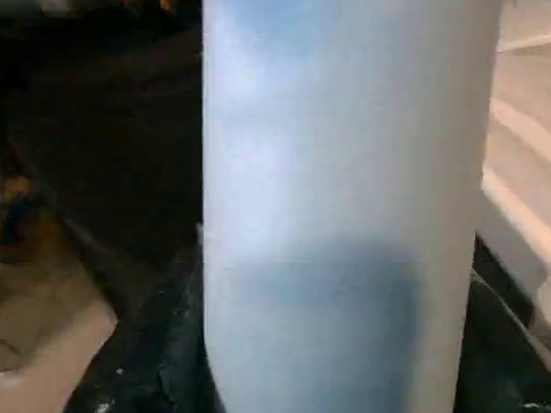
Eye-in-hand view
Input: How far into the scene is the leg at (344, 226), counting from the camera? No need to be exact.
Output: Approximately 6 centimetres.
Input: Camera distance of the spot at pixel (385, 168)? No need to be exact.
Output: Approximately 6 centimetres.
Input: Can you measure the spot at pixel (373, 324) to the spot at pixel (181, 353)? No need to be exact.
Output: Approximately 3 centimetres.
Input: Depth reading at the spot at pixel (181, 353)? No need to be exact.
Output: Approximately 7 centimetres.
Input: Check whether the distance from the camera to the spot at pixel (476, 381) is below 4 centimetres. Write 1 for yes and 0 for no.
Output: 0
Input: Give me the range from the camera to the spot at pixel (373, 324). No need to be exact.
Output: Approximately 6 centimetres.
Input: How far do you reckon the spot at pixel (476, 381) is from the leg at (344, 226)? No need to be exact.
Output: Approximately 3 centimetres.
